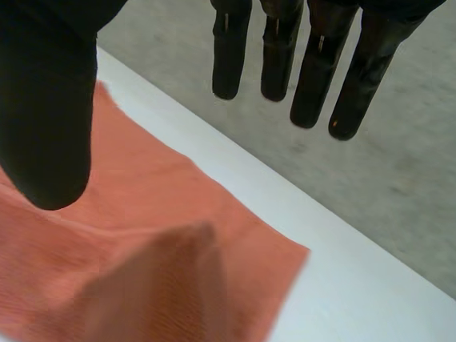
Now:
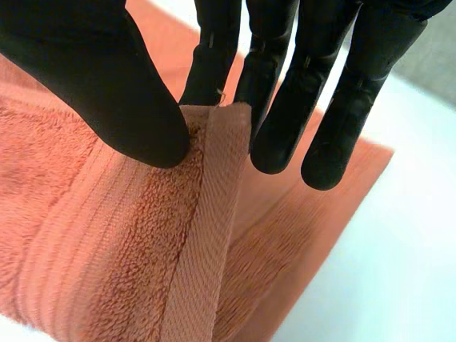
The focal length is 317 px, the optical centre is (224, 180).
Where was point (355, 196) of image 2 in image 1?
[283, 283]
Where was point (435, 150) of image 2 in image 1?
[337, 254]
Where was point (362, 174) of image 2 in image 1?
[287, 266]
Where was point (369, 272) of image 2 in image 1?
out of view
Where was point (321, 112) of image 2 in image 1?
[255, 216]
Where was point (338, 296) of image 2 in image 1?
out of view
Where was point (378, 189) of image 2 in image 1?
[299, 279]
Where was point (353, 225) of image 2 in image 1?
[282, 306]
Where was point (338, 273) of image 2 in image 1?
out of view
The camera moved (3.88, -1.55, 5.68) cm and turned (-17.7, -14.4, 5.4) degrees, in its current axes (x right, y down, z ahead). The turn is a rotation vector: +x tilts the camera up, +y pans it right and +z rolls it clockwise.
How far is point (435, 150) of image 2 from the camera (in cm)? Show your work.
Same point in image 1: (337, 254)
Lens distortion: small
Corrected for the turn = (337, 254) rotated by (17.7, 14.4, -5.4) degrees = (438, 141)
Disparity in y = 141 - 150 = -9 px, too small to triangulate
Depth by eye ~ 35.1 cm
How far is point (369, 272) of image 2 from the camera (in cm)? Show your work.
Same point in image 1: out of view, so can't triangulate
Depth by eye ~ 19.9 cm
